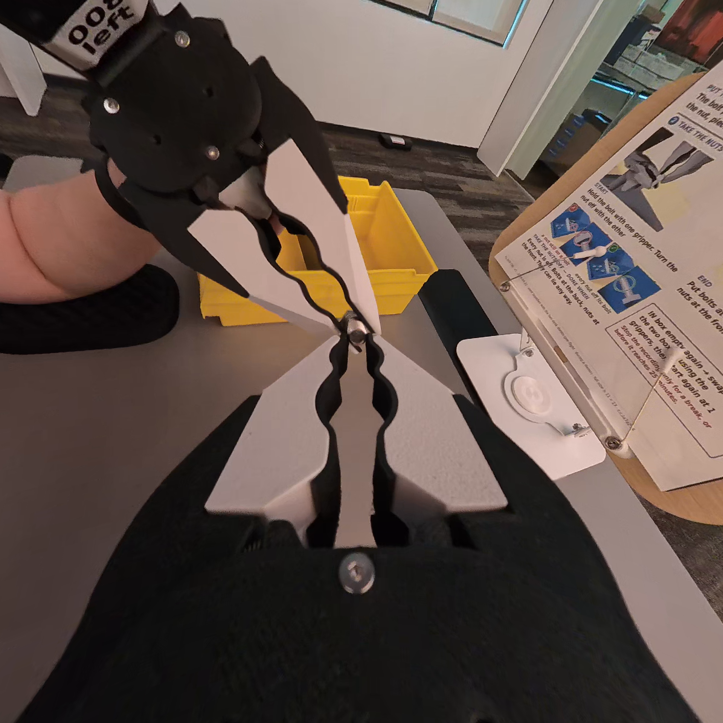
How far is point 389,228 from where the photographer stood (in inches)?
19.64

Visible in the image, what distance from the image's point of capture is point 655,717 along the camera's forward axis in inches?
1.51

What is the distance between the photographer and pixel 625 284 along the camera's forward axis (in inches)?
11.17

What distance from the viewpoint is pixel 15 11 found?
82 mm

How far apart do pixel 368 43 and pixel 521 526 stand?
3.11 m

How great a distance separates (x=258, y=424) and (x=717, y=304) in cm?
35.0

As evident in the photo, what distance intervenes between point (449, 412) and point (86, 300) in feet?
1.40

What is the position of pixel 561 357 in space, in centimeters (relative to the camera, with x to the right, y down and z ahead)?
(21.0, -0.4, 31.9)

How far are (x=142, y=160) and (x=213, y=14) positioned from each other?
8.970 feet

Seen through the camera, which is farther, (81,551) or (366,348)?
(81,551)

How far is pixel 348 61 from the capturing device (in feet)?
7.24

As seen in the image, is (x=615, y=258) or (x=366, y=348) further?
(x=615, y=258)

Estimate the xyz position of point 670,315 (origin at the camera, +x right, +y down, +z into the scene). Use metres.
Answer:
(0.263, -0.039, 0.259)

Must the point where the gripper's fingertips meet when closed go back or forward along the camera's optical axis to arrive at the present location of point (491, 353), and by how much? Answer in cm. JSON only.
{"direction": "forward", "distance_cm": 33.5}

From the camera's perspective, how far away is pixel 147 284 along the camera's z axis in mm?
379

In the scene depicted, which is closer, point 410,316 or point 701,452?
point 701,452

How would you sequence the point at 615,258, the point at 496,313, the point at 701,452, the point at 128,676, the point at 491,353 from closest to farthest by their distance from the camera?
the point at 128,676 → the point at 701,452 → the point at 615,258 → the point at 491,353 → the point at 496,313

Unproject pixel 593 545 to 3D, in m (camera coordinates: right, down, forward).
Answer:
(0.044, 0.035, 0.057)

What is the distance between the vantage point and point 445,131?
2.84m

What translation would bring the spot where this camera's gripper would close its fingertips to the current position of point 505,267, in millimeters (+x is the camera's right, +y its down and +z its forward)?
(175, -100, 212)

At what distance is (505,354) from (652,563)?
309 millimetres

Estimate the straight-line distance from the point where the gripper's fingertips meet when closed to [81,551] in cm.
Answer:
29.8

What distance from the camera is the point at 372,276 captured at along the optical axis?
0.38 meters

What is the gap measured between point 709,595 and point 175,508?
1.89m

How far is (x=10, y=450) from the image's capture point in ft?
0.89

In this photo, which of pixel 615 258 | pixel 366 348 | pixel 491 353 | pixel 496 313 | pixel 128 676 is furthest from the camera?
pixel 496 313

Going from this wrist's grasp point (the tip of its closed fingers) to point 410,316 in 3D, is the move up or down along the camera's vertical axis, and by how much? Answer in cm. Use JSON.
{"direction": "up", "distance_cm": 6.1}
